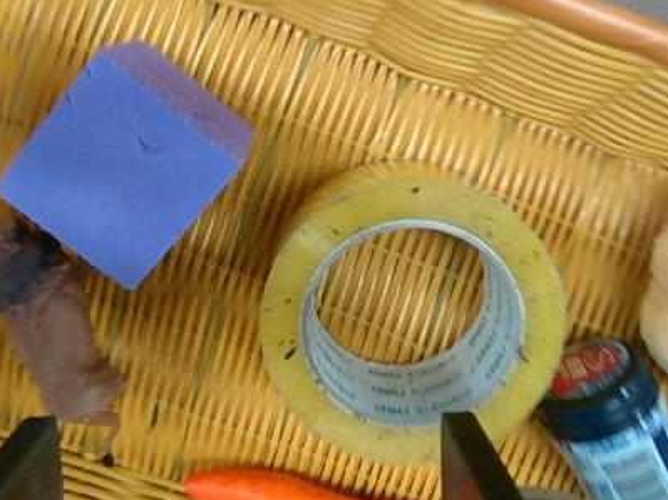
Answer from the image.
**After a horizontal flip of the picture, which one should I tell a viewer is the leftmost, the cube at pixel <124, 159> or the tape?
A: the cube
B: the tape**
B

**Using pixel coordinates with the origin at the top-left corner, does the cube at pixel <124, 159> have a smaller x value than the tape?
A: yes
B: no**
A

